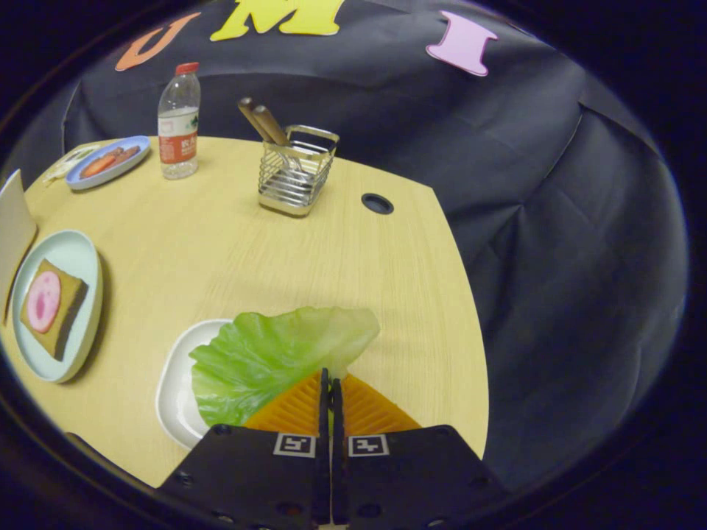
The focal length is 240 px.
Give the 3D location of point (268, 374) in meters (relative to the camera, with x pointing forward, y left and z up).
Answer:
(0.135, 0.055, -0.084)

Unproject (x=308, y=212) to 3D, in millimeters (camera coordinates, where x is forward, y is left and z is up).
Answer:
(320, 61, 85)

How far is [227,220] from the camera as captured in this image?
0.855 feet

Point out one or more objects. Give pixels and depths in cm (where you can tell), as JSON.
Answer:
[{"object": "pale blue oval plate", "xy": [78, 253]}, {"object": "small white rounded tray", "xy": [175, 390], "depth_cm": 11.7}, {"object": "pale wooden counter", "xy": [270, 242], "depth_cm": 26.0}]

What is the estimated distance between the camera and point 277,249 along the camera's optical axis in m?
0.26

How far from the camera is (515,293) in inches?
22.58

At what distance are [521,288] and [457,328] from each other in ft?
1.53

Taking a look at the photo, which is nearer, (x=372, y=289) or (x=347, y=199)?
(x=372, y=289)

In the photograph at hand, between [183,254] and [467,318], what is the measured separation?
1.159 ft

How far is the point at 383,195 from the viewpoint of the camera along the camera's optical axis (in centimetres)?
41.8

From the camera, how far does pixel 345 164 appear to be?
1.492 feet

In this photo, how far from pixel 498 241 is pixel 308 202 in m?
0.65

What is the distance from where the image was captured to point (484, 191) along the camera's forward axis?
62.9 centimetres

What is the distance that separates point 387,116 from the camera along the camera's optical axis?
489mm

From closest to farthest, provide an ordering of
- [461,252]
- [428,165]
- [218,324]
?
[218,324] < [428,165] < [461,252]

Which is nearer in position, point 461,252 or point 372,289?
point 372,289

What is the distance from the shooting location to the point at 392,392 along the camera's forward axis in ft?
0.59

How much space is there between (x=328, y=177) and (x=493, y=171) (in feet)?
1.69
